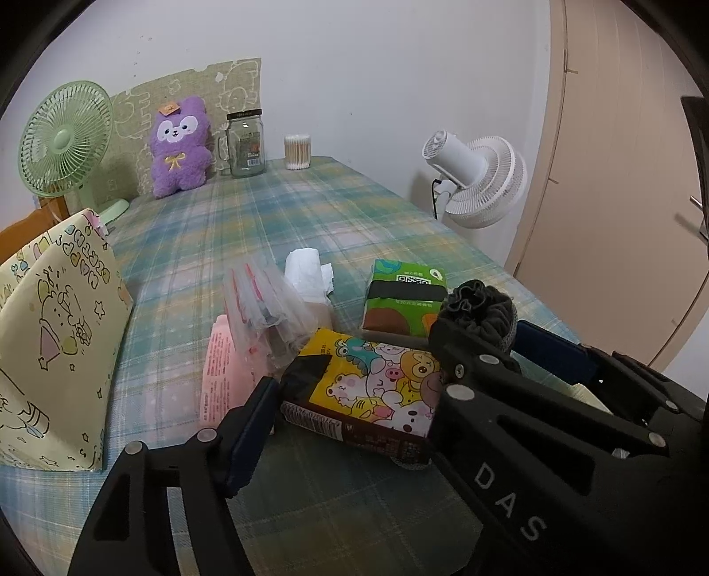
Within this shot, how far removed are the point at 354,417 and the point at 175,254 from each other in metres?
0.263

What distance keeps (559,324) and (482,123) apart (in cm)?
85.2

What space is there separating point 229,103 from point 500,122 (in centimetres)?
86.3

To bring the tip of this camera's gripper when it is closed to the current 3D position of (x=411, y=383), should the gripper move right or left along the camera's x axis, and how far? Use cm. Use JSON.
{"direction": "right", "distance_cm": 2.3}

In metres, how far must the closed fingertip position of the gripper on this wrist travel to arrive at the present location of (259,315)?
0.062

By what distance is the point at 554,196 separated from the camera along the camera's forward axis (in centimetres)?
81.3

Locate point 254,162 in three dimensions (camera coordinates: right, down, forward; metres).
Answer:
(-0.204, -0.293, 0.455)

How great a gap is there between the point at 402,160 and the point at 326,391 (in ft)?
2.529

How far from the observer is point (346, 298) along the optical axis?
0.199 m

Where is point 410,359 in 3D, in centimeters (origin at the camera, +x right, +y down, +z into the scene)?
(2.4, 2.2, 11.9)

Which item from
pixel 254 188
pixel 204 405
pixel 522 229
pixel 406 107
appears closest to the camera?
pixel 204 405

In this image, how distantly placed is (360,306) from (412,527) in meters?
0.144

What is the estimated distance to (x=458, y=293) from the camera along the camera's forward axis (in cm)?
12.3

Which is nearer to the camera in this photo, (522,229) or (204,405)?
(204,405)

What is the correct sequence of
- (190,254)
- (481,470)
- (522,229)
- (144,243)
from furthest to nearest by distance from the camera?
(522,229) > (144,243) > (190,254) > (481,470)

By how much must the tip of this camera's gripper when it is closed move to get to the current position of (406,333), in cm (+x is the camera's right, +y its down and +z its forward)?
(2.6, -2.2, 1.4)

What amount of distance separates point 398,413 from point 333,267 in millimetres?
153

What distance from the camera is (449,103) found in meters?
0.612

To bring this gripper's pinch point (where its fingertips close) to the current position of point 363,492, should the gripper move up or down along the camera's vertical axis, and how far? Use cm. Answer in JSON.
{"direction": "down", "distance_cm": 4.6}

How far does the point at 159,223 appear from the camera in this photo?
31.3 cm

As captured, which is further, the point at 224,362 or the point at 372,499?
the point at 224,362

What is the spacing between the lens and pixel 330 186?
40.2 cm

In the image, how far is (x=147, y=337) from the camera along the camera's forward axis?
6.23 inches

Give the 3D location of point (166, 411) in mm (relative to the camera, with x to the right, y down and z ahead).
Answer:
(-109, 58, 120)

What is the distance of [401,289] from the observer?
0.171 metres

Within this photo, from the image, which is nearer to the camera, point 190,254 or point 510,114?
point 190,254

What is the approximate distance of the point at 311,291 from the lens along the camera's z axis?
7.09 inches
